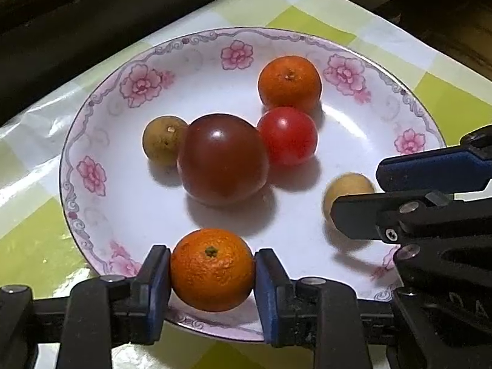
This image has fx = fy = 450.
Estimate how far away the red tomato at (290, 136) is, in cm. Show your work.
Physical size ≈ 3.0 cm
Endpoints: (279, 107), (301, 165)
Size in pixels = √((301 − 279)² + (165 − 107)²) = 62 px
Distance = focal length × physical size / size in pixels = 450 × 3.0 / 62 = 21.8 cm
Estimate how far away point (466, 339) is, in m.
0.076
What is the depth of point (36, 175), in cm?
22.8
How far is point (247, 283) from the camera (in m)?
0.140
